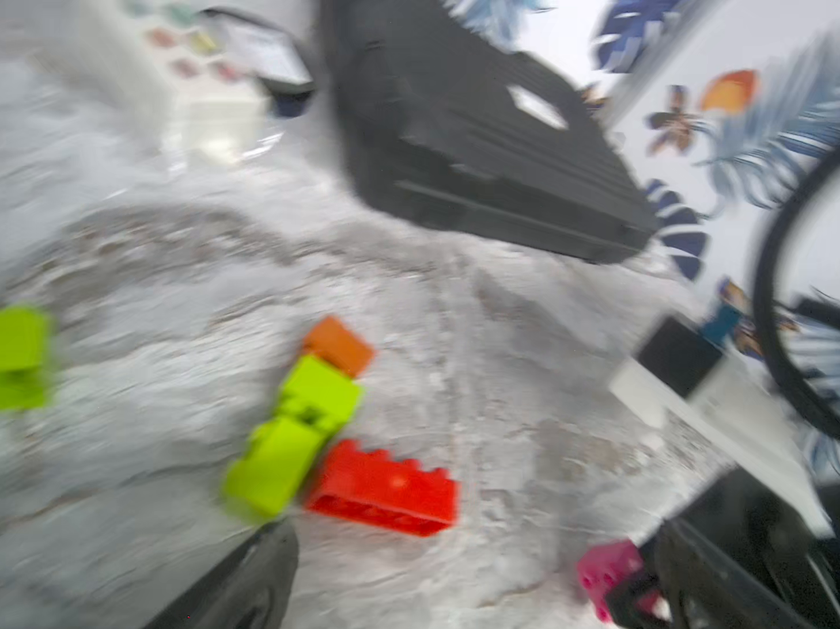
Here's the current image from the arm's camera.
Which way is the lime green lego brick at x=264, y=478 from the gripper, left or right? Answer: left
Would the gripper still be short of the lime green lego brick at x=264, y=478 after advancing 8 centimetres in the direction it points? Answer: no
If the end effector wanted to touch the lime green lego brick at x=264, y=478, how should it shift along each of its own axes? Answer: left by 7.9 centimetres / down by 2.5 centimetres / forward by 4.3 centimetres
